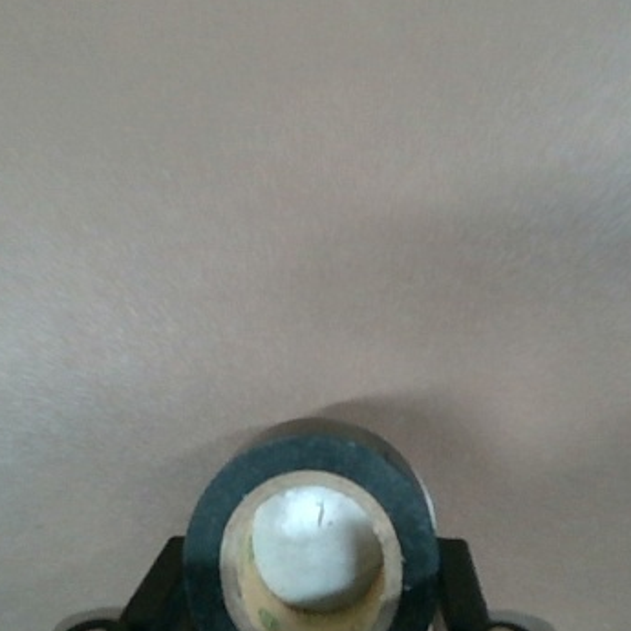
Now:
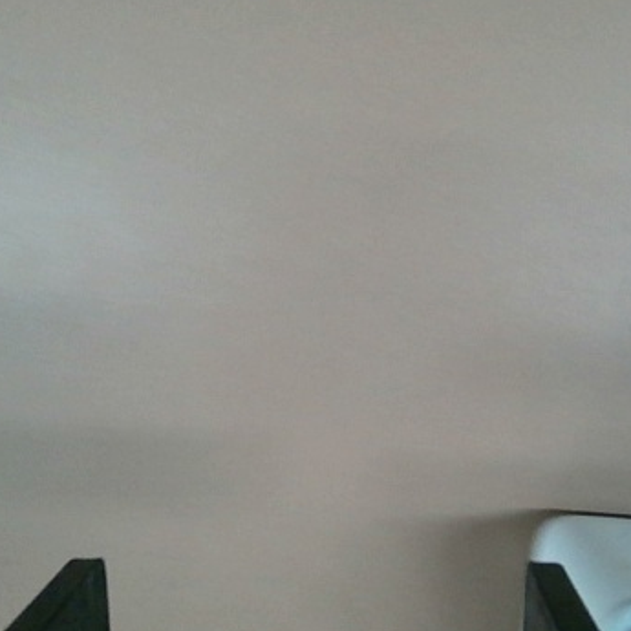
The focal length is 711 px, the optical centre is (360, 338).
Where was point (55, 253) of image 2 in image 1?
out of view
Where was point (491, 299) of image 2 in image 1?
out of view
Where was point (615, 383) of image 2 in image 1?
out of view
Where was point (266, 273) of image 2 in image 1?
[278, 290]
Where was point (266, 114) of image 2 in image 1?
out of view
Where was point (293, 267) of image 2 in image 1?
[329, 260]
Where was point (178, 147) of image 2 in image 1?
[18, 103]
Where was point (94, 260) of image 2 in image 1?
out of view
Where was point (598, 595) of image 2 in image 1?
out of view
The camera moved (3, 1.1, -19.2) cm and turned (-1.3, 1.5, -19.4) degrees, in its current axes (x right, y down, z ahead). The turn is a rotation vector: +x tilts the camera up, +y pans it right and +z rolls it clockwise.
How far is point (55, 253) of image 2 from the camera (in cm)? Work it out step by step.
Same point in image 1: out of view, so can't triangulate
Estimated depth ~ 36.3 cm
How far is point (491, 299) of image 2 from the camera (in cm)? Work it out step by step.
Same point in image 1: out of view, so can't triangulate
Estimated depth ~ 36.1 cm
